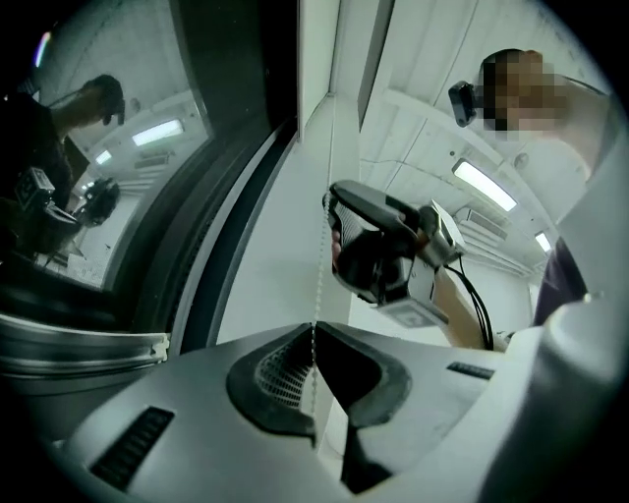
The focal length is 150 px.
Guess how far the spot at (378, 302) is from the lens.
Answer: 6.2 in
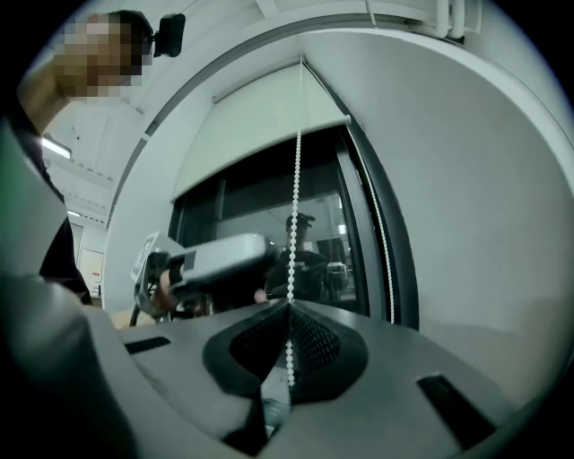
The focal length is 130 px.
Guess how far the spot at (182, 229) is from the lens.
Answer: 19.3 in
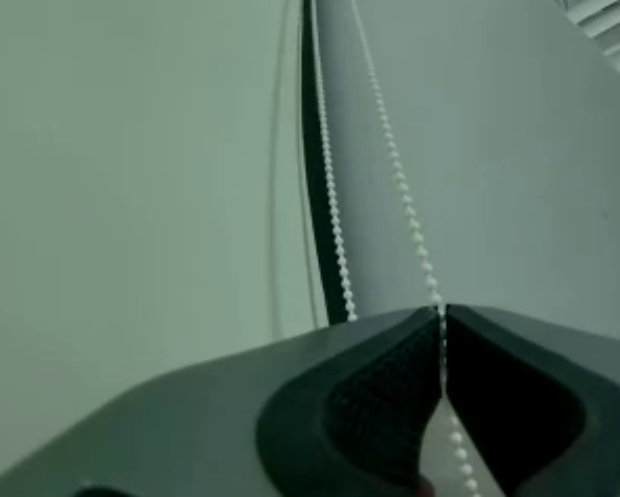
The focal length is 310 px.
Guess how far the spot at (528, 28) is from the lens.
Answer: 6.0 in
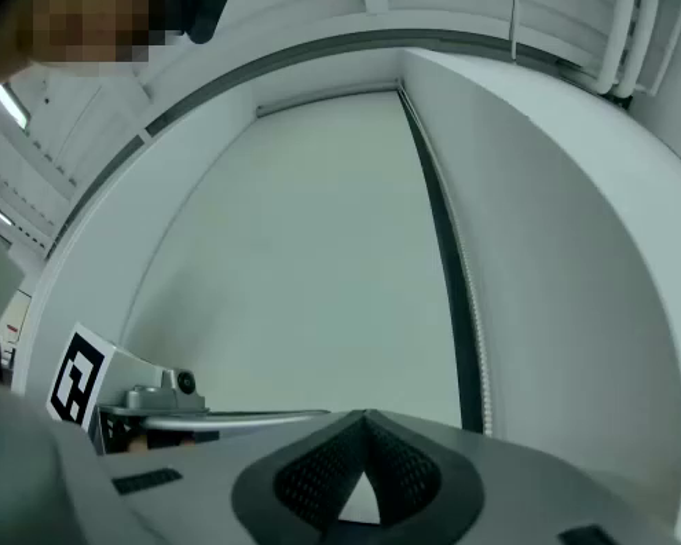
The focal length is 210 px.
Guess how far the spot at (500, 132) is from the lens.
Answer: 6.2 in
